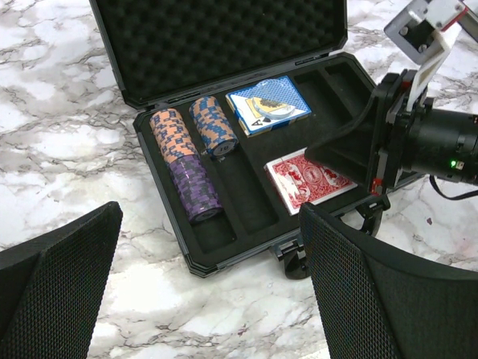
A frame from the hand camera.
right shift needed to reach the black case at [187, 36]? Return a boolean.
False
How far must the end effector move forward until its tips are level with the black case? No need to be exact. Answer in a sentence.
The forward offset of the black case from the gripper's fingertips along the gripper's pointing direction is 30 cm.
